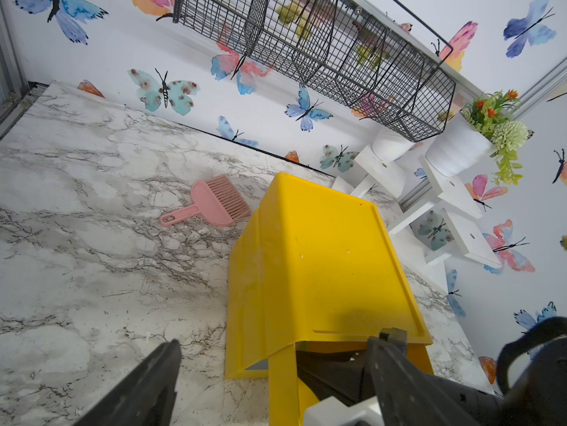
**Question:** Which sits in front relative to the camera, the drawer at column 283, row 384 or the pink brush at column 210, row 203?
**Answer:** the drawer

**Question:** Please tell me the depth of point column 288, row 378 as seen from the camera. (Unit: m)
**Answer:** approximately 0.198 meters

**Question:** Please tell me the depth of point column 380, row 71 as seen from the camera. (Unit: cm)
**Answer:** approximately 59.3 centimeters

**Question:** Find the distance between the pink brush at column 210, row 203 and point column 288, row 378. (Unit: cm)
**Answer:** approximately 37.6 centimeters

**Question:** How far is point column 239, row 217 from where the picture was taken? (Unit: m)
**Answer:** approximately 0.528 meters

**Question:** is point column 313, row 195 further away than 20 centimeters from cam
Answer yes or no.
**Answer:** yes

